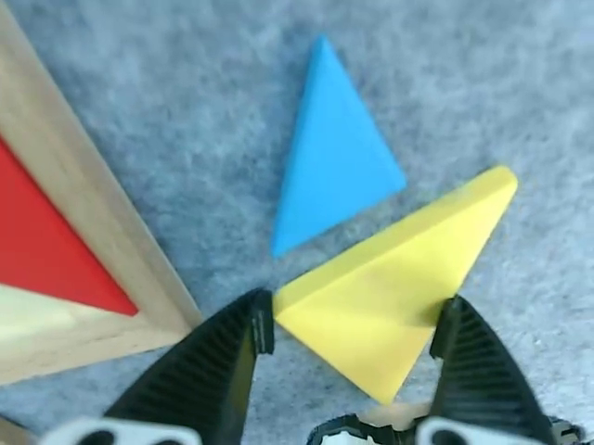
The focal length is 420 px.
Q1. Determine the additional camera distance of the spot at pixel (544, 238) over the spot at pixel (190, 128). Report lengths in inches.
A1. 1.2

Q2. Q: distance between the spot at pixel (342, 113) and the spot at pixel (516, 412), in inches?
A2. 2.5

Q3. Of the spot at pixel (516, 412) and the spot at pixel (151, 320), which lies nearer to the camera?
A3. spot at pixel (516, 412)

Q4. what is distance between the spot at pixel (544, 238) and the spot at pixel (217, 358)
Report lengths in inches.
A4. 3.6

Q5. Which is at a greater distance from the camera, the spot at pixel (30, 299) or the spot at pixel (342, 113)?
A5. spot at pixel (30, 299)

Q6. Measure how far the spot at pixel (190, 128) and the spot at pixel (30, 299) are from each other. Report lengths in inches.
A6. 2.5

Q7. In this photo, does the spot at pixel (217, 358) lie less than 5 inches from the point the shot was taken from?
A7. yes

